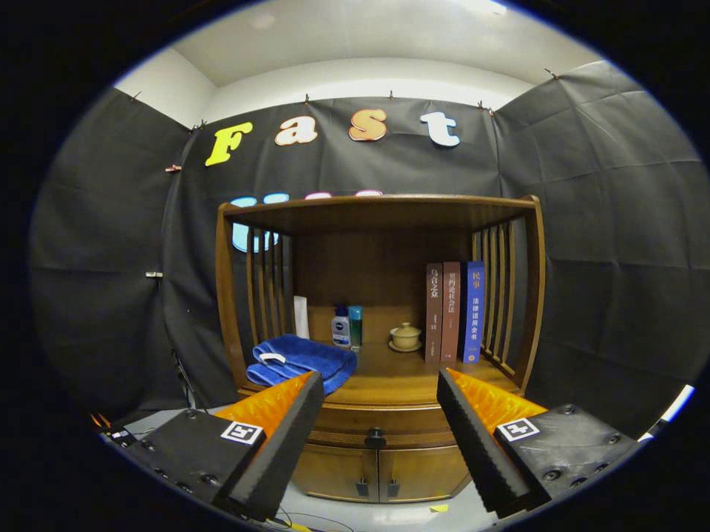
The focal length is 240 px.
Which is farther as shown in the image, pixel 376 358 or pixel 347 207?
pixel 376 358

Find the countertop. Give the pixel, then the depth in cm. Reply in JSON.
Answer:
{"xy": [390, 381], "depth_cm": 42.2}

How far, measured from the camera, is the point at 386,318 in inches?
27.01

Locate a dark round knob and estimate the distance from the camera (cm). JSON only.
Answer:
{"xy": [376, 439], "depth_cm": 30.4}

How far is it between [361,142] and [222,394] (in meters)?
1.716

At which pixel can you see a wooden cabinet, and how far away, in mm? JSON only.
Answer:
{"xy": [527, 296], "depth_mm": 318}

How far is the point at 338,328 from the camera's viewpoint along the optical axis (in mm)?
651

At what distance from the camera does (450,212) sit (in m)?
0.400

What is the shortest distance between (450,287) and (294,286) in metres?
0.445

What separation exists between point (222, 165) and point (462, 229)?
4.156ft

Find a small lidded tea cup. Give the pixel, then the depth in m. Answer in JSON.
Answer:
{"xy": [407, 338], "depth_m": 0.571}

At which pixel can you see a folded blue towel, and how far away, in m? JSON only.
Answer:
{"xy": [301, 360], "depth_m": 0.415}

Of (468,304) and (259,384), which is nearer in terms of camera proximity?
(259,384)

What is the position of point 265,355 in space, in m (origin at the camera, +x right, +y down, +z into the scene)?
(-0.178, 0.195, 0.415)

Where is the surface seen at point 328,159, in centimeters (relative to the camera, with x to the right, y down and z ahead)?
(-13.4, -56.0, 100.5)

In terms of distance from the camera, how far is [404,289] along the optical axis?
26.74 inches

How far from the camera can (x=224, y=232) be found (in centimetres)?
37.6

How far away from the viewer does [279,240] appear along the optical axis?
62.6 cm

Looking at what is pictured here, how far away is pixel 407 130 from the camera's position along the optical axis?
0.961m

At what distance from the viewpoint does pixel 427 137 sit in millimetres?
948

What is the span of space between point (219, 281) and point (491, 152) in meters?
1.223

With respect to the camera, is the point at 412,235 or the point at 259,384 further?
the point at 412,235
